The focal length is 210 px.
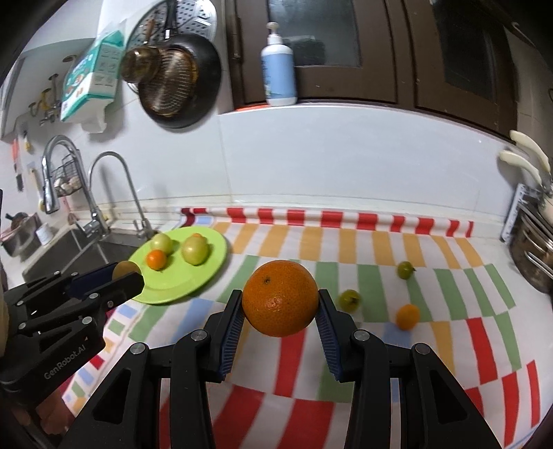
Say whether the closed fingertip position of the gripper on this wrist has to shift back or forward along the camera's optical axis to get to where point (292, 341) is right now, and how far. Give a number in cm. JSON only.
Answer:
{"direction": "forward", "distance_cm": 10.8}

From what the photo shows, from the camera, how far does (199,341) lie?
68 mm

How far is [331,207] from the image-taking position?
1.432 feet

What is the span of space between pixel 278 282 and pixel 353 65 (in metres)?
0.466

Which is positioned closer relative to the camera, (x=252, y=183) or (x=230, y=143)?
(x=230, y=143)

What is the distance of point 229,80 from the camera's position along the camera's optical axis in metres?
0.380

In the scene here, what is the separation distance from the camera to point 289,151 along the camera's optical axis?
0.395 metres

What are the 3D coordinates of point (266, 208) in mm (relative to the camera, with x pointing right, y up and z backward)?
(-28, 62, -453)

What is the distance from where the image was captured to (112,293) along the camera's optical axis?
110 millimetres

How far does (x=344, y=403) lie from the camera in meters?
0.163

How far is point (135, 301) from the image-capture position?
0.974ft

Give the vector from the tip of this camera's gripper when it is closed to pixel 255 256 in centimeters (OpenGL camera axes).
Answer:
(-4.5, 0.3, -25.4)

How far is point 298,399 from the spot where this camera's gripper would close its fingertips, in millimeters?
140

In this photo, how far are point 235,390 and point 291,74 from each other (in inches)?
19.80

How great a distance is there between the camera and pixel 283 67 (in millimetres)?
305

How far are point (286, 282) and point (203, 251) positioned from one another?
0.945 ft

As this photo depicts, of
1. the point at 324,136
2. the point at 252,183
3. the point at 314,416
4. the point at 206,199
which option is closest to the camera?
the point at 314,416

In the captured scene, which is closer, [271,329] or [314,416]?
[271,329]

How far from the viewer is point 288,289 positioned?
3.86 inches

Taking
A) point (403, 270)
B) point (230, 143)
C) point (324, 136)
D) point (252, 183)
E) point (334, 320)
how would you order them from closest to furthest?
point (334, 320) → point (403, 270) → point (324, 136) → point (230, 143) → point (252, 183)

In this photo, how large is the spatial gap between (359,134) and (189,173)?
15.44 inches

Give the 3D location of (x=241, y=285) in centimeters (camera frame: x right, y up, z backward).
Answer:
(-5.9, -7.4, -32.3)

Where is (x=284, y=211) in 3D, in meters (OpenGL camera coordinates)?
(0.010, 0.055, -0.441)

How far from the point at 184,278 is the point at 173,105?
1.135 ft

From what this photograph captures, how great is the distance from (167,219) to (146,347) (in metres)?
0.562

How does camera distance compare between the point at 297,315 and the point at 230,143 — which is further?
the point at 230,143

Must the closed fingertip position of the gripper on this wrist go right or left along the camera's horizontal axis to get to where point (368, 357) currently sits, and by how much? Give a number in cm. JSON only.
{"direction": "right", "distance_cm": 2.8}
